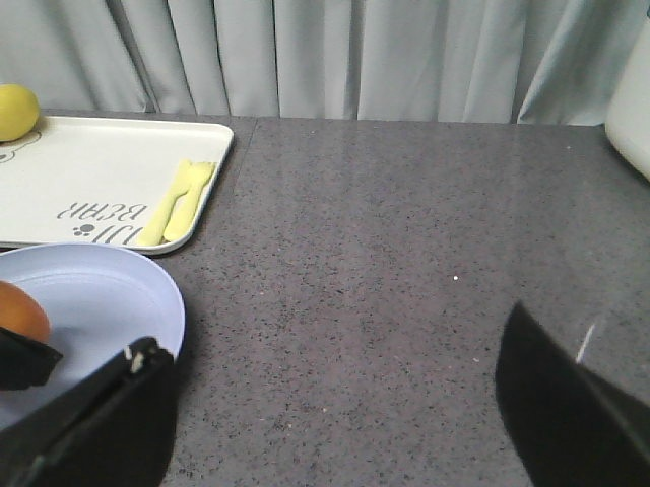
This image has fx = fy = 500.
I'd like the distance from the camera to the spot at x=452, y=294. ~17.1 inches.
Which is the closer of the two, the spot at x=391, y=134 or the spot at x=510, y=407? The spot at x=510, y=407.
which one closer to camera, the spot at x=78, y=276 or the spot at x=407, y=215? The spot at x=78, y=276.
Would the spot at x=573, y=373 be farther from the viewpoint than the spot at x=430, y=256? True or false? False.
Give me the direct distance from the spot at x=78, y=276 to the spot at x=452, y=294. ~12.6 inches.
Estimate the real-world distance between the spot at x=430, y=256 and the spot at x=573, y=373. ~15.4 inches.
